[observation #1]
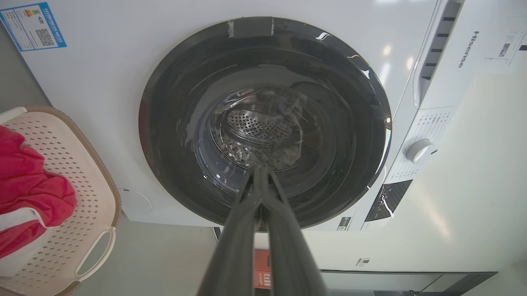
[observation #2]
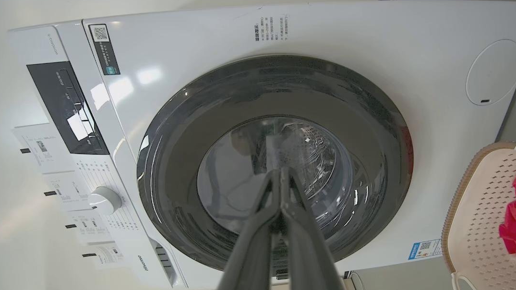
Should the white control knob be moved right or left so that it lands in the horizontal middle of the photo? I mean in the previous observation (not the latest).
left
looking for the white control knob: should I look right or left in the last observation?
left
